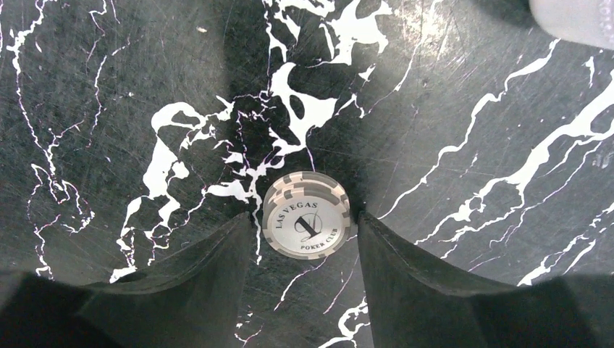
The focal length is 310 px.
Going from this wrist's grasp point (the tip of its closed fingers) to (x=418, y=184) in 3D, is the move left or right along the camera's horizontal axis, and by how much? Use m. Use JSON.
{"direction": "right", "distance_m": 0.052}

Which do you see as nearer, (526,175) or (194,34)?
(194,34)

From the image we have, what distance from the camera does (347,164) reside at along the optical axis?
13.6 centimetres

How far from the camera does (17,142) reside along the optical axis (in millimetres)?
132

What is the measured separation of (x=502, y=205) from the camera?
0.480 ft

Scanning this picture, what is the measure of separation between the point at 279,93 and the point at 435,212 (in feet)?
0.299

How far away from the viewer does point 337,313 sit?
18.8cm

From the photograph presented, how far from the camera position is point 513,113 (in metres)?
0.124

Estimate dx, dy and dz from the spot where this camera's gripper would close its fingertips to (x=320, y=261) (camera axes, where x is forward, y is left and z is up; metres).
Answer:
(0.016, -0.009, -0.025)

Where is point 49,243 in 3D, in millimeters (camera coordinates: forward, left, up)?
(161, 134, -35)

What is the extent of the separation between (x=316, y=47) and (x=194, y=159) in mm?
69

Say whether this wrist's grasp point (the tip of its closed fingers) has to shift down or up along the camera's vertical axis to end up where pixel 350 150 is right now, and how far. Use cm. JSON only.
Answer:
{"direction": "up", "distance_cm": 3.0}

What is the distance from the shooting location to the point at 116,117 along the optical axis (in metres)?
0.126

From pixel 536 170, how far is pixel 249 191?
128 mm

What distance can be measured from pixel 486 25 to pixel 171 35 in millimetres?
110

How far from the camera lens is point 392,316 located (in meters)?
0.088

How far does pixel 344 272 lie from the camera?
0.557 ft

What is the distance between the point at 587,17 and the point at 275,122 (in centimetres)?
9.7

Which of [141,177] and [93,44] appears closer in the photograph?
[93,44]

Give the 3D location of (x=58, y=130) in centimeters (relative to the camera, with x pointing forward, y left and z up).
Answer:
(12.9, 10.3, 1.9)

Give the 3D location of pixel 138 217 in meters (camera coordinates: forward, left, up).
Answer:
(0.152, 0.082, -0.020)

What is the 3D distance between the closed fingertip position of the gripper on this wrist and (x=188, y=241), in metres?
0.061

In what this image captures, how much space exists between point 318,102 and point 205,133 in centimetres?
4.8

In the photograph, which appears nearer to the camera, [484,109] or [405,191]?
[484,109]

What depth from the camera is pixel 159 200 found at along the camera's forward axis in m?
0.147
